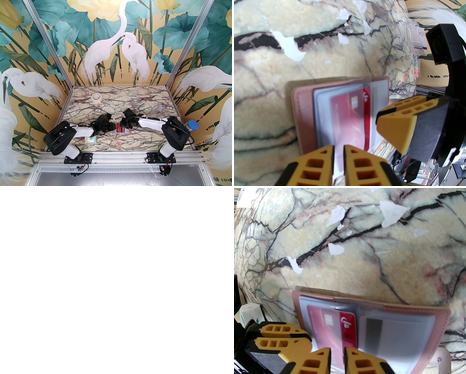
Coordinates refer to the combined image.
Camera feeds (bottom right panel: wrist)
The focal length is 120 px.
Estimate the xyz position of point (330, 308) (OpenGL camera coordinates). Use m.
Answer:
(-0.008, -0.024, -0.109)

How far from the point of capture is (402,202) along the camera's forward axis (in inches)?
2.50

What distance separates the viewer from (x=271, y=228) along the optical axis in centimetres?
14.7

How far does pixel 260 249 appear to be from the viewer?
17.6 cm

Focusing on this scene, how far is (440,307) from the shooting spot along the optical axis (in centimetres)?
6.3

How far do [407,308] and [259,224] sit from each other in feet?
0.819

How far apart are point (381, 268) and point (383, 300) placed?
2.4 cm

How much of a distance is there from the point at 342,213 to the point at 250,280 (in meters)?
0.272

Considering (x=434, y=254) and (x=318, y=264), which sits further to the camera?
(x=318, y=264)

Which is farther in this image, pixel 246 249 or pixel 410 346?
pixel 246 249

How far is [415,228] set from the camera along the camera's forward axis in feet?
0.211

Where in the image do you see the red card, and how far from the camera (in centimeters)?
(347, 326), 10.4 centimeters

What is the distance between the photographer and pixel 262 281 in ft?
0.640

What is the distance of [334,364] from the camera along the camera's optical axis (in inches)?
5.37

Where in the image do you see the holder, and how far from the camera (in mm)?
(415, 310), 73 mm

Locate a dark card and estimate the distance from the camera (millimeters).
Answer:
(374, 331), 93 millimeters

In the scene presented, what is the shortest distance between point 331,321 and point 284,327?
67 mm

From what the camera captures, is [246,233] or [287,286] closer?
[287,286]

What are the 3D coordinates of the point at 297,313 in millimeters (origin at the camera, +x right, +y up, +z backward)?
(-53, -41, -147)

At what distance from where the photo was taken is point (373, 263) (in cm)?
8.7
